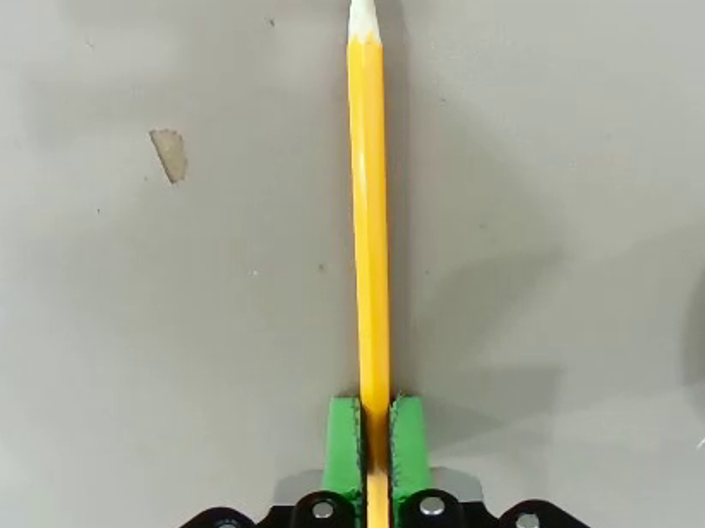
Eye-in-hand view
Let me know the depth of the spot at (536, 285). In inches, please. Around 5.7 inches.
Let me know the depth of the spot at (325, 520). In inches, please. Around 4.0 inches.
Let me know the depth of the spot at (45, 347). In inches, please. Around 6.0 inches.
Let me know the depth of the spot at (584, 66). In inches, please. Around 5.0 inches.
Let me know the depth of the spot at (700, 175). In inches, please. Around 5.3 inches.
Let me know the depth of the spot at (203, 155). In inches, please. Around 5.3 inches.
